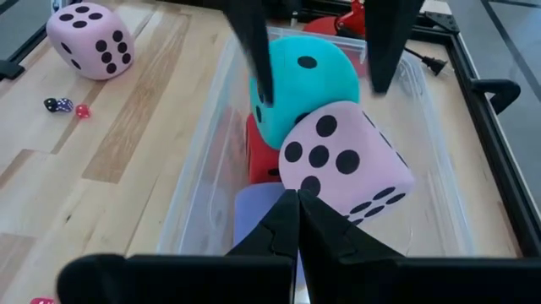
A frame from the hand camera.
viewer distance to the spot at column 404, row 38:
16 cm
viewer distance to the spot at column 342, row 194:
19 cm
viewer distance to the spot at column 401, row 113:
44 cm
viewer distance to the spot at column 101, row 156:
35 cm
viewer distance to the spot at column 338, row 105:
21 cm
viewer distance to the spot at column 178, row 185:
33 cm
